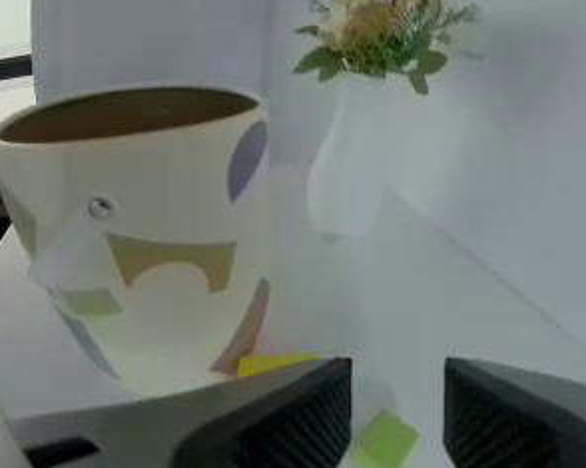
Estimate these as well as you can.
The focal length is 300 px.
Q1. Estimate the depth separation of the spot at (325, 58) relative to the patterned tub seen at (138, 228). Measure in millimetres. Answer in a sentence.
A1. Subtracting the depth of the patterned tub seen at (138, 228) from that of the spot at (325, 58) gives 154 mm.

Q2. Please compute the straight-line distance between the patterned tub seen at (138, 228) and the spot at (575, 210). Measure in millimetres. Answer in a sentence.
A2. Going straight from the patterned tub seen at (138, 228) to the spot at (575, 210) covers 338 mm.

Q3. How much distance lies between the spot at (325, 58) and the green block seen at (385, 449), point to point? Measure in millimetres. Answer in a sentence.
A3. The 3D distance between the spot at (325, 58) and the green block seen at (385, 449) comes to 348 mm.

